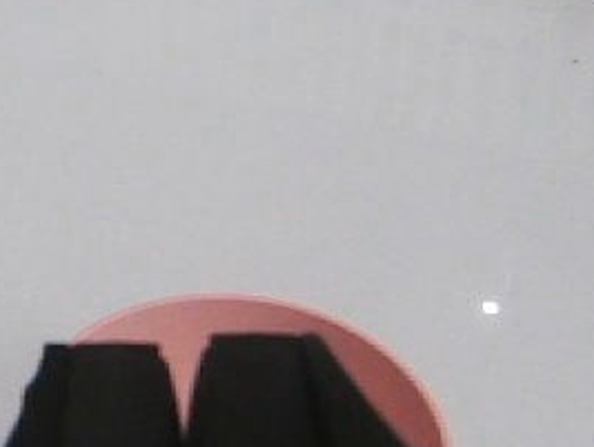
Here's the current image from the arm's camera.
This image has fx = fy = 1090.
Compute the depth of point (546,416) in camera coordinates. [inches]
18.3 inches.
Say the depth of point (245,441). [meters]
0.100 meters.
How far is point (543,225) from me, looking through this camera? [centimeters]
58.1 centimeters.
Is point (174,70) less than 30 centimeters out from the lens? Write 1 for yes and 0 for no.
0
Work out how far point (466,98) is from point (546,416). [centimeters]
27.6 centimeters.
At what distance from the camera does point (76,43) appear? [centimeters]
71.9 centimeters.
